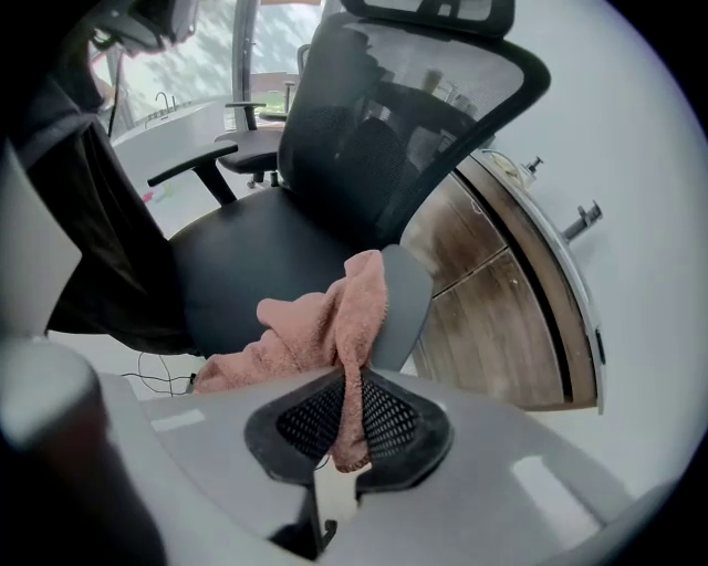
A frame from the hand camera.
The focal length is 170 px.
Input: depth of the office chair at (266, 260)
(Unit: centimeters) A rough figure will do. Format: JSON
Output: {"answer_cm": 37}
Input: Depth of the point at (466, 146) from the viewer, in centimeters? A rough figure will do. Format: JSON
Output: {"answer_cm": 20}
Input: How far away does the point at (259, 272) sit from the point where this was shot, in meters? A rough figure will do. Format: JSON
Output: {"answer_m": 0.35}
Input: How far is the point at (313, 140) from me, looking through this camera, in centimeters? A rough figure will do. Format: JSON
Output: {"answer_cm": 33}
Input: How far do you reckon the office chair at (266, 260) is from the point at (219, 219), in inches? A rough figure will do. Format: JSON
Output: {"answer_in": 9}
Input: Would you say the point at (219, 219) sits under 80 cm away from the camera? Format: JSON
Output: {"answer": true}
